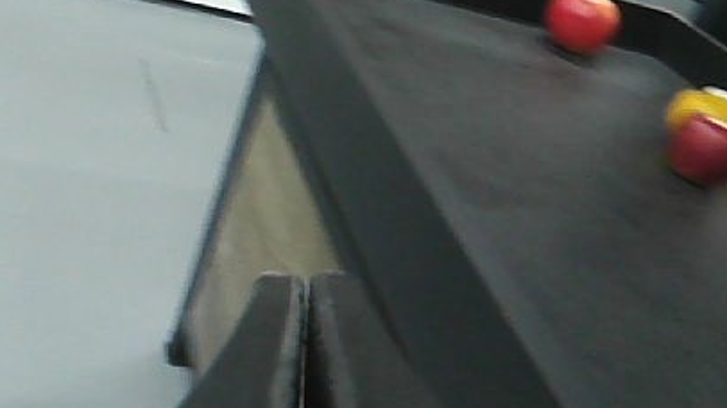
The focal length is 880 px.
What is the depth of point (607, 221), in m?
0.823
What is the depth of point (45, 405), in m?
1.323
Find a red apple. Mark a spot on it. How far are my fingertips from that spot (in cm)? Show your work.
Where the fingertips would meet: at (307, 338), depth ≈ 12.0 cm
Red apple: at (709, 147), depth ≈ 94.8 cm
Ahead = object depth − fingertip depth = 94.8 − 12.0 = 82.8 cm
Right of the fingertips ≈ 42.8 cm
Down from the fingertips ≈ 0.1 cm
Distance = √(ahead² + right² + down²) = √(82.8² + 42.8² + 0.1²) = 93.2 cm
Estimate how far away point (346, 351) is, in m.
0.093
